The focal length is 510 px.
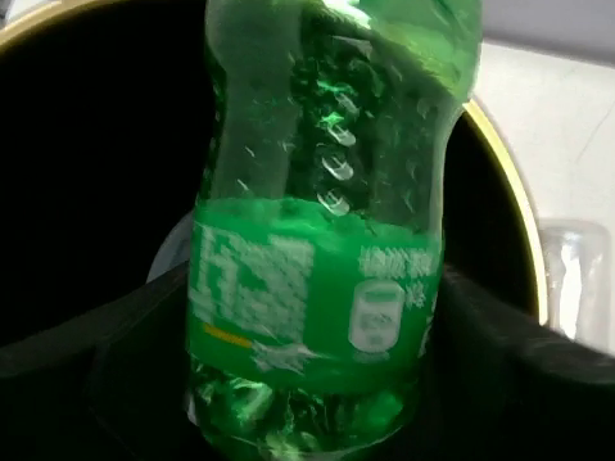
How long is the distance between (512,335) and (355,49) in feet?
0.216

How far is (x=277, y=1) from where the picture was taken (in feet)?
0.353

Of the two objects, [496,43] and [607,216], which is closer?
[607,216]

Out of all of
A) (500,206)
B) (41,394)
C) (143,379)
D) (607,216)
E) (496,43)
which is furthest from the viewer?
(496,43)

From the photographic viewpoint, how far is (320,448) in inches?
4.08

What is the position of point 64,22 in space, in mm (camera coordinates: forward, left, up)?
(170, 81, 70)

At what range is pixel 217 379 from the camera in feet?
0.350

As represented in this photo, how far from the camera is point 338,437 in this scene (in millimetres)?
105

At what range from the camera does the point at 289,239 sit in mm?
99

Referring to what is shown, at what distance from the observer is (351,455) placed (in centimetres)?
10.7

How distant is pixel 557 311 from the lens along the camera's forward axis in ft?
1.320

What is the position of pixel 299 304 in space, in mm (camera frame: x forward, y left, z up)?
(100, 1, -15)

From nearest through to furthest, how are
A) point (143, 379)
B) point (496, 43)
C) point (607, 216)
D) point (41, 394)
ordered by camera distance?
point (41, 394)
point (143, 379)
point (607, 216)
point (496, 43)

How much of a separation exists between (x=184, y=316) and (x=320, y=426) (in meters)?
0.042

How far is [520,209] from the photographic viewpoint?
15.3cm

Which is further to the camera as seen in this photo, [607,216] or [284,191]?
[607,216]

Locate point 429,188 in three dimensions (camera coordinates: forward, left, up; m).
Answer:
(0.113, -0.028, 0.010)

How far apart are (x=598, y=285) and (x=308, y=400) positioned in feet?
1.263

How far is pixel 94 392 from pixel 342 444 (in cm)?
5.0

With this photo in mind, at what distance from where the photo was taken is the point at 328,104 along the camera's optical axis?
0.107 m

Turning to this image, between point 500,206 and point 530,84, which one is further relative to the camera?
point 530,84

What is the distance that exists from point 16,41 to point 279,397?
145 millimetres

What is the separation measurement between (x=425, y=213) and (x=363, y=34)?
41 mm
